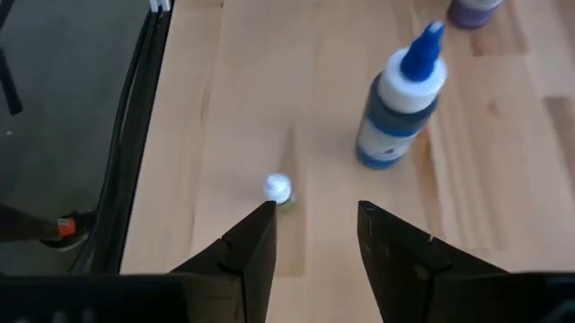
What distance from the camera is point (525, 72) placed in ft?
0.760

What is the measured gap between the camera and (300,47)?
262mm

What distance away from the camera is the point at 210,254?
2.60 inches

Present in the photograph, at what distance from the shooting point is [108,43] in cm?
141.2

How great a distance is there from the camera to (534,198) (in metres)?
0.198

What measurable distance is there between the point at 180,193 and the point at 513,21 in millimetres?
315

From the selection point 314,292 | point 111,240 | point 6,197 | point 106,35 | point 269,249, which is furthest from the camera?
point 106,35

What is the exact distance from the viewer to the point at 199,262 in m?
0.062

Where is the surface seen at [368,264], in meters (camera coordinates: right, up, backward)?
(0.024, -0.032, -0.092)

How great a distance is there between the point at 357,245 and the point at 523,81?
187mm

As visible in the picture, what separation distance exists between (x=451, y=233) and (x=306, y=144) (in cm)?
11.9

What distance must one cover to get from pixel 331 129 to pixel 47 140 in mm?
1498

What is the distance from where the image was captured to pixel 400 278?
0.236ft

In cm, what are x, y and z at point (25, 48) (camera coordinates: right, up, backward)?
(-134.3, 57.3, -145.0)

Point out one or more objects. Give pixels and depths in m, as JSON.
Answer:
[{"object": "blue-capped bottle", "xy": [400, 100], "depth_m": 0.137}, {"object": "tiny white-capped bottle", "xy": [279, 189], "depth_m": 0.176}]

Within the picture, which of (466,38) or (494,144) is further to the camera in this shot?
(466,38)

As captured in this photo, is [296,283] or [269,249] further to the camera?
[296,283]

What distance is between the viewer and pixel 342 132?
0.752 ft
